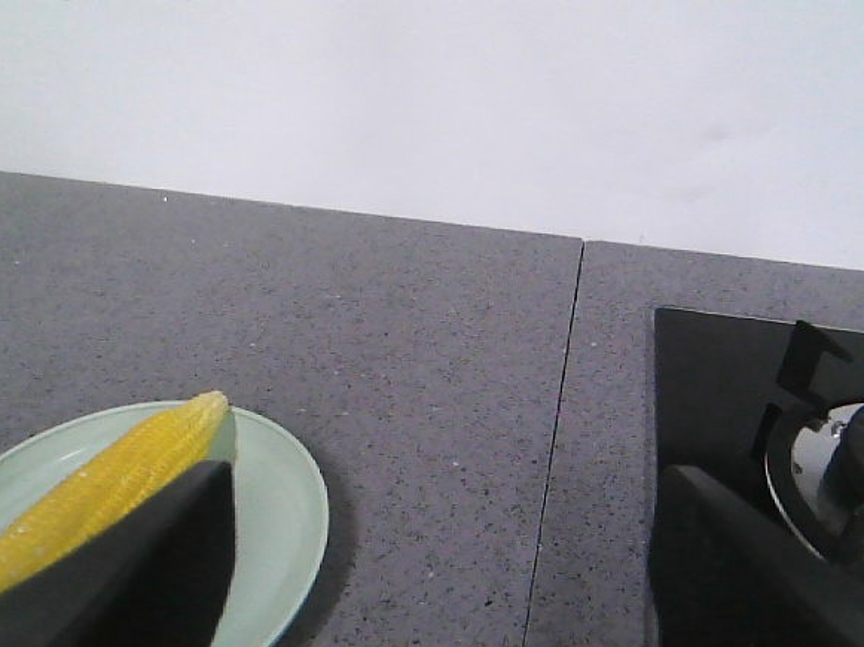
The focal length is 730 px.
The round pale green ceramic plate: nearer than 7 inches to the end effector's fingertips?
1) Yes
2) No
2)
